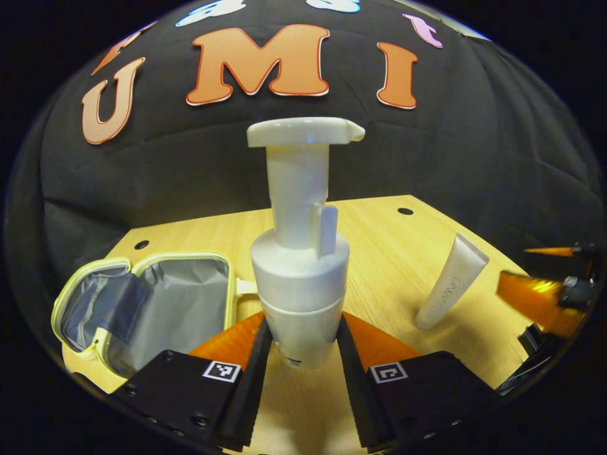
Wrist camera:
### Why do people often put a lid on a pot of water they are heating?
A lid keeps heat in, so the water boils sooner.

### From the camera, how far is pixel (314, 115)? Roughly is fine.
50cm.

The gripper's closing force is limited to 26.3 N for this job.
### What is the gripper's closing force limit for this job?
The closing force is limited to 26.3 N.

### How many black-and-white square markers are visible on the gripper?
Two markers

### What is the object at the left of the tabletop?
It is a pouch-like case with a grey lining and yellow edging.

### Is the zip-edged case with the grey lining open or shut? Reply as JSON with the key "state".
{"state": "open"}

